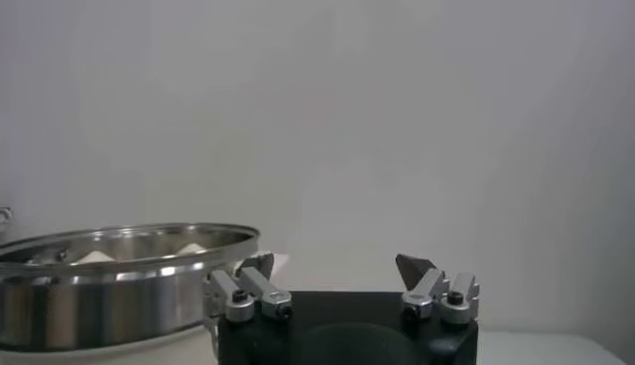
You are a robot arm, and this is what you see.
What's the range from the camera to point (101, 17)?
1: 0.744 m 2: 0.360 m
1

Give me the range from the camera to point (342, 60).
1: 0.416 m 2: 0.275 m 3: 0.628 m
3

Point (132, 81) from point (342, 60), distance?
1: 0.269 m 2: 0.153 m 3: 0.474 m
3

Point (132, 81) or point (406, 203): which one is nearer the camera?
1: point (406, 203) 2: point (132, 81)
1

Checking: how far is point (300, 94) from my camera right now?
1: 0.328 m 2: 0.643 m
2

Estimate the camera's range to point (320, 232).
1: 1.198 m 2: 2.283 m 3: 0.629 m
3

How distant is point (406, 203) from point (320, 232)?
1: 0.265 m 2: 0.170 m 3: 0.109 m
2

How far is point (300, 94) located from point (348, 32)?
1: 0.305 m 2: 0.152 m
2

